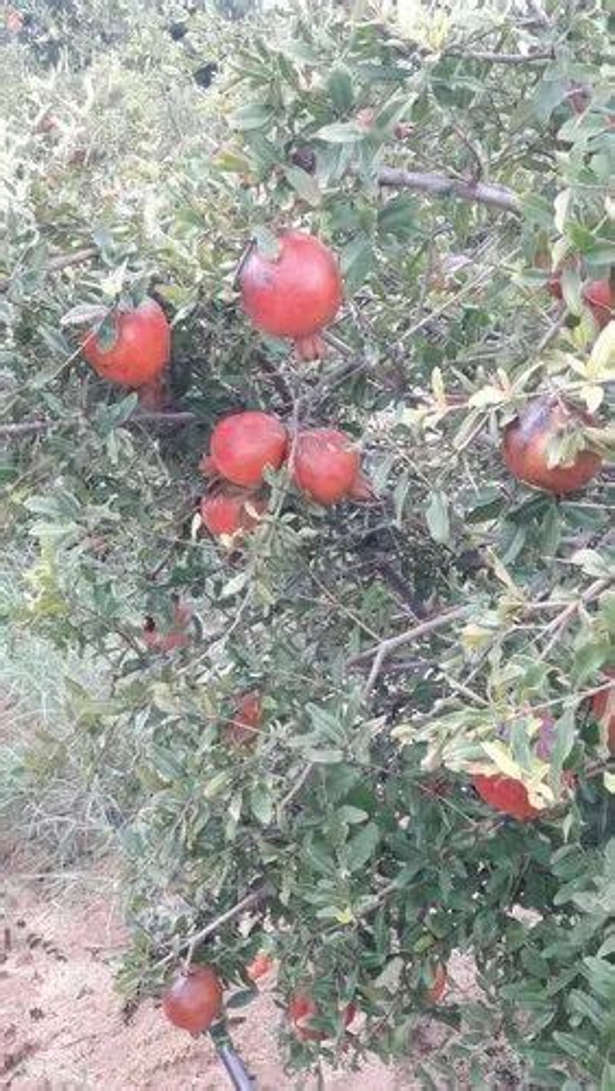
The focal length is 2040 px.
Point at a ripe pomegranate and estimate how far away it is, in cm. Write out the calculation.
Position in the image: (293, 286)
Opposite edges: (267, 332), (319, 241)
Span in the image = √((319 - 267)² + (332 - 241)²) = 105 px
Real span ≈ 8.7 cm
Depth = focal length · real span / span in the image = 2040 · 8.7 / 105 = 169.0 cm
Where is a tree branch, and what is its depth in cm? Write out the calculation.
Position in the image: (450, 188)
Opposite edges: (378, 173), (517, 201)
Span in the image = √((517 - 378)² + (201 - 173)²) = 142 px
Real span ≈ 11.8 cm
Depth = focal length · real span / span in the image = 2040 · 11.8 / 142 = 169.5 cm
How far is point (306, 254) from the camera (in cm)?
168.8
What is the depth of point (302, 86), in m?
1.608
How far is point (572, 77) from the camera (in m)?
1.616
